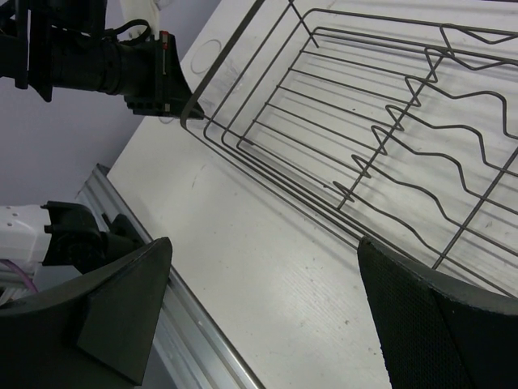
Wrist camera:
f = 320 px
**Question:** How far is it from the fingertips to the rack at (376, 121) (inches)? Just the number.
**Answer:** 10.8

